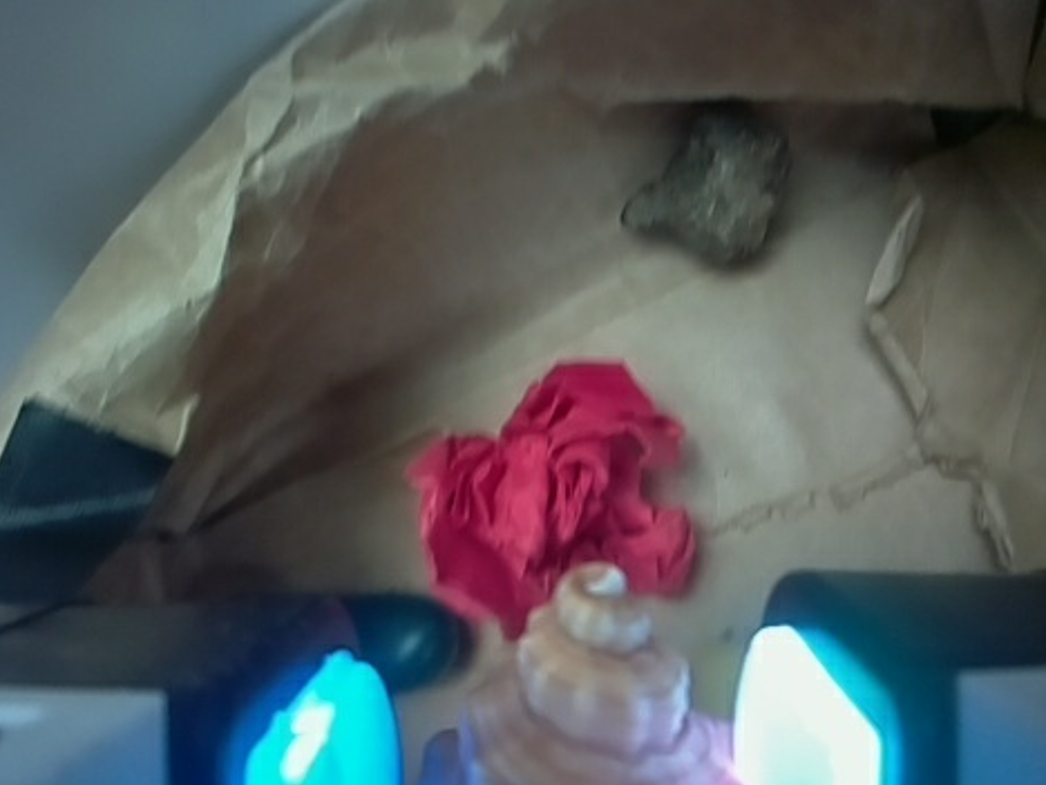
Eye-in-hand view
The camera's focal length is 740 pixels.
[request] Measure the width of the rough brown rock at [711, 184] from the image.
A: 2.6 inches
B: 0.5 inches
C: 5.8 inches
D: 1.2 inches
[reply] D
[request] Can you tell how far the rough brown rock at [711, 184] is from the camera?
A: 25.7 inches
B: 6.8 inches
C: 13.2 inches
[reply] B
